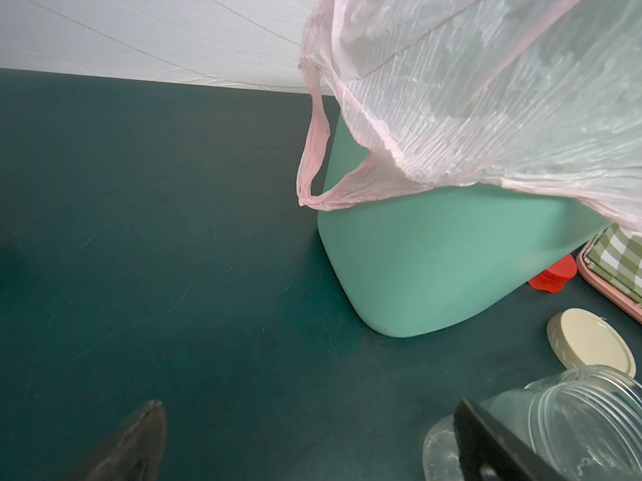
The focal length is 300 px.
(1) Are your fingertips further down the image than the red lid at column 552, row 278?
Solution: yes
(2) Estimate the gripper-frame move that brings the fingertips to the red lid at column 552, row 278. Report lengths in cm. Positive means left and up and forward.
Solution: [-30.3, -10.3, 25.2]
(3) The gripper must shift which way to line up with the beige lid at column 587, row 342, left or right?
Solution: right
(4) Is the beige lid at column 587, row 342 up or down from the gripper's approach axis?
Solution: down
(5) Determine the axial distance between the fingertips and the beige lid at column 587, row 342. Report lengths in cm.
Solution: 18.2
